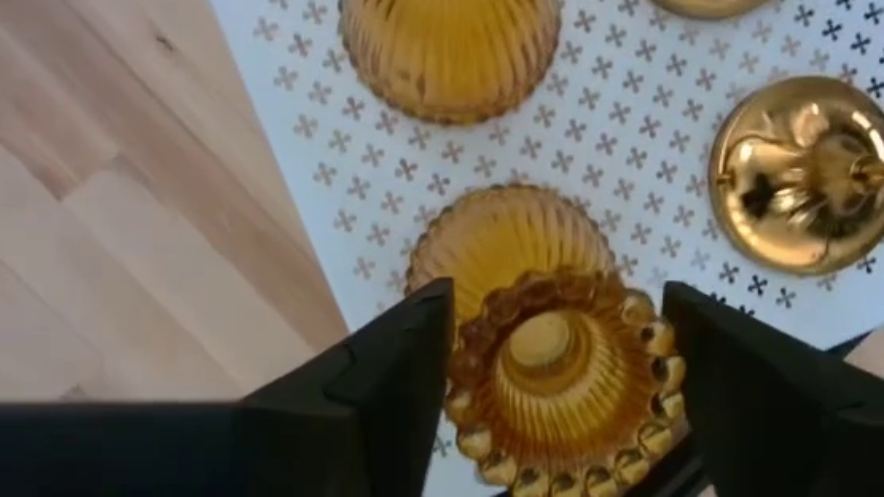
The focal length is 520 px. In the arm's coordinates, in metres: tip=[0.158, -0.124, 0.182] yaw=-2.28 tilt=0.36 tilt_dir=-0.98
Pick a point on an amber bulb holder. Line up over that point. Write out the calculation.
Amber bulb holder: pixel (534, 346)
Where the gripper would land: (559, 298)
Gap right in the image: about -0.005 m
Gap up in the image: about -0.011 m
Image right, in the arm's axes = (cos(yaw), sin(yaw)) = (cos(-2.28), sin(-2.28)) = (-0.651, -0.759)
Image up, in the arm's axes = (-sin(yaw), cos(yaw)) = (0.759, -0.651)
Move = gap right * image right + gap up * image up = -0.005 * (-0.651, -0.759) + (-0.011) * (0.759, -0.651) = (-0.005, 0.011) m
Goal = tip + move = (0.158, -0.124) + (-0.005, 0.011) = (0.153, -0.113) m
Length of the move = sqrt((-0.005)^2 + 0.011^2) = 0.012 m
Lined up before the move (within 0.02 m)? 0.012 < 0.02, so yes
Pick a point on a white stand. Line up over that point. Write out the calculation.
White stand: pixel (319, 163)
Where the gripper would land: (559, 298)
Gap right in the image: about -0.065 m
Gap up in the image: about 0.033 m
Image right, in the arm's axes = (cos(yaw), sin(yaw)) = (cos(-2.28), sin(-2.28)) = (-0.651, -0.759)
Image up, in the arm's axes = (-sin(yaw), cos(yaw)) = (0.759, -0.651)
Move = gap right * image right + gap up * image up = -0.065 * (-0.651, -0.759) + 0.033 * (0.759, -0.651) = (0.067, 0.028) m
Goal = tip + move = (0.158, -0.124) + (0.067, 0.028) = (0.225, -0.096) m
Length of the move = sqrt(0.067^2 + 0.028^2) = 0.073 m
Lined up before the move (within 0.02 m)? 0.073 >= 0.02, so no
